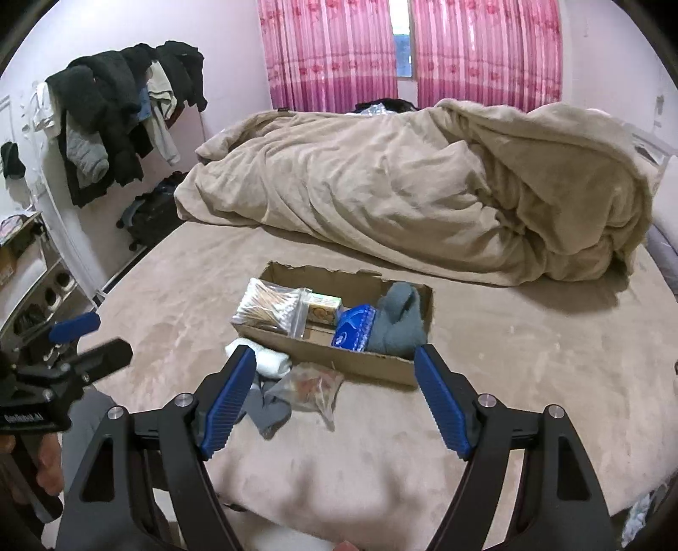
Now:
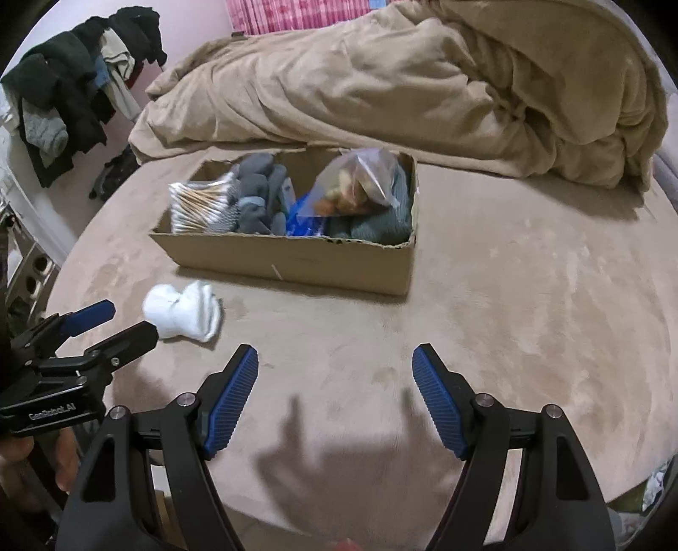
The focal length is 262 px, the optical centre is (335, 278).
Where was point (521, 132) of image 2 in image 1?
[519, 246]
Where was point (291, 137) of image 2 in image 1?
[335, 241]
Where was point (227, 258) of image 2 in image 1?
[296, 352]
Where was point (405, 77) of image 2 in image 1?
[434, 209]
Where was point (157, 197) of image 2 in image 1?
[209, 268]
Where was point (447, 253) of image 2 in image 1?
[448, 357]
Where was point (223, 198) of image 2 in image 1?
[292, 303]
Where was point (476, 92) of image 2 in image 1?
[487, 220]
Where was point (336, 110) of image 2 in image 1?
[375, 227]
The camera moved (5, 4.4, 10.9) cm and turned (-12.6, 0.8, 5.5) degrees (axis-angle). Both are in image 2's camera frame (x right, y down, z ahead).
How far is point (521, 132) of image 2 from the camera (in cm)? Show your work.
Same point in image 1: (519, 246)
Lens distortion: too large to triangulate
Estimated depth ≈ 27.8 cm
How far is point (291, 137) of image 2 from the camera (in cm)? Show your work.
Same point in image 1: (335, 241)
Lens distortion: too large to triangulate
Estimated depth ≈ 37.8 cm
